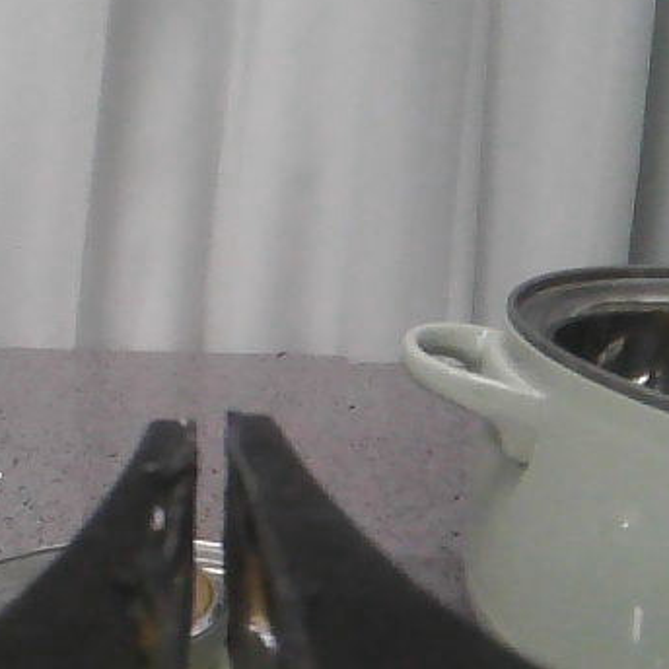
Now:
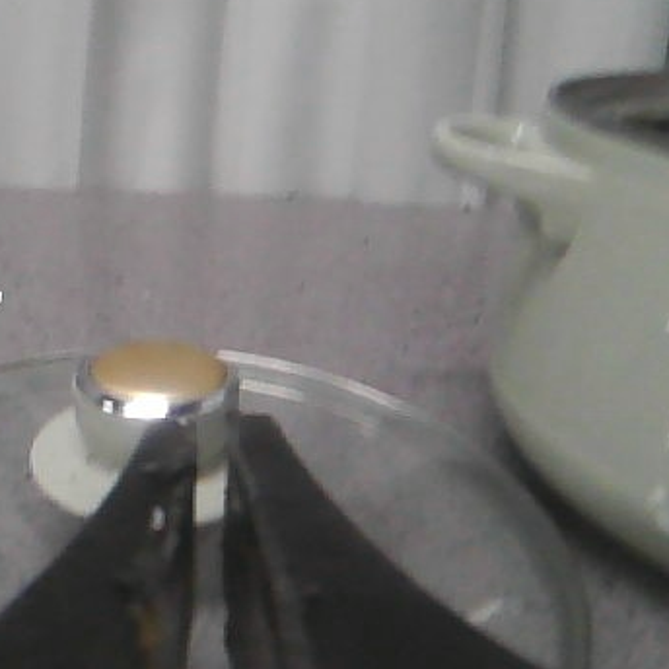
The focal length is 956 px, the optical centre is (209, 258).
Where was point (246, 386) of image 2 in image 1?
hidden
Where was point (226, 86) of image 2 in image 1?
[217, 250]
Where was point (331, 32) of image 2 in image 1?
[315, 200]
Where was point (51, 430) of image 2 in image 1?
hidden
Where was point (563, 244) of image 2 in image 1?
[522, 461]
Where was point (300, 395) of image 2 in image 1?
hidden
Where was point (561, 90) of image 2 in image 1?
[520, 295]
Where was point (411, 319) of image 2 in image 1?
[396, 493]
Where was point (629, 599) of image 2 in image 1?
out of view
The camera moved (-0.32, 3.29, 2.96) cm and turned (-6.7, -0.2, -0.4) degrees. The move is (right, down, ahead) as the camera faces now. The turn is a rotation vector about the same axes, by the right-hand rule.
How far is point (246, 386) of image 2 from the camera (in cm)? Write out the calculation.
In image 1: hidden, so can't triangulate
Depth by eye ≈ 40.4 cm
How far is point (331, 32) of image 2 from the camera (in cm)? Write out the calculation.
In image 1: (315, 200)
Lens distortion: small
With the camera's turn undone = (315, 200) rotated by (6.7, 0.2, 0.4) degrees = (321, 87)
Disparity in y = 87 - 32 = 55 px
Pixels from centre = 87 - 258 = -171 px
Depth = (focal length * move down - pixels from centre * move ahead) / disparity = (956 * 3.29 - (-171) * 2.96) / 55 = (3145.24 - (-506.16)) / 55 = 3651.4 / 55 = 66.4 cm
